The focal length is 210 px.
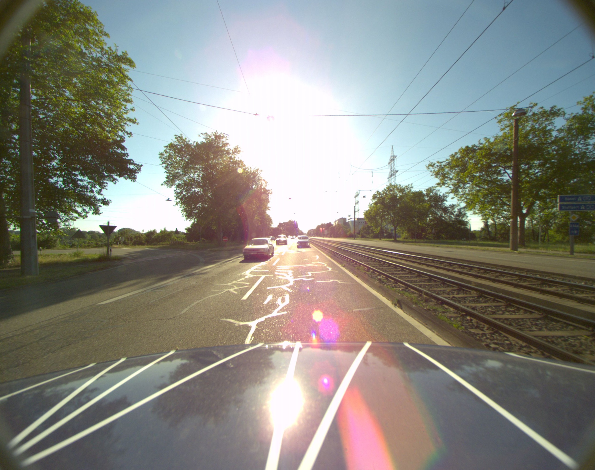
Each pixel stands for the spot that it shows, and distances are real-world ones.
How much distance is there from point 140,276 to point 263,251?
6613mm

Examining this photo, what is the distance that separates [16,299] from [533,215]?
136 feet

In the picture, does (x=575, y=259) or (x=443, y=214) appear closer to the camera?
(x=575, y=259)

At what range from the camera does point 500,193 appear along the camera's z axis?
2144cm

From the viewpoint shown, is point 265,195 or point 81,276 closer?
point 81,276

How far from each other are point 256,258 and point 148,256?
14666 mm

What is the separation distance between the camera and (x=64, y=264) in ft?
51.1

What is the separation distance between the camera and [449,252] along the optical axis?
1920 centimetres

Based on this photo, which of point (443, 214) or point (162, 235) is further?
point (443, 214)

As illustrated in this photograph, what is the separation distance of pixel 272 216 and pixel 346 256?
64.2 m

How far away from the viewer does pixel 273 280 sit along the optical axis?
25.7 feet

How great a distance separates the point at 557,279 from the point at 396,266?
17.6ft

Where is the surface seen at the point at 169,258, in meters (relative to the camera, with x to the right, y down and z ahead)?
(-11.47, 1.84, 18.49)

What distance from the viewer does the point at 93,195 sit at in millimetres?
16267

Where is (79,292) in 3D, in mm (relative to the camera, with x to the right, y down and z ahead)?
(-7483, 1875, 7129)

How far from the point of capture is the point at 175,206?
114ft

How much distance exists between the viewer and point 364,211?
191 feet

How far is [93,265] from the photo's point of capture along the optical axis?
15.4m

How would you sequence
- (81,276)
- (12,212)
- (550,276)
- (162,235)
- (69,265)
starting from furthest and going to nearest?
(162,235), (69,265), (12,212), (81,276), (550,276)

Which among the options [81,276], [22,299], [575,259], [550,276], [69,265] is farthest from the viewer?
[69,265]

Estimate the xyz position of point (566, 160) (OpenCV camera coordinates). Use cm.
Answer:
(2063, -594, 1612)

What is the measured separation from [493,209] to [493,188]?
7.54ft

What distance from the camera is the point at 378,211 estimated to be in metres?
54.8
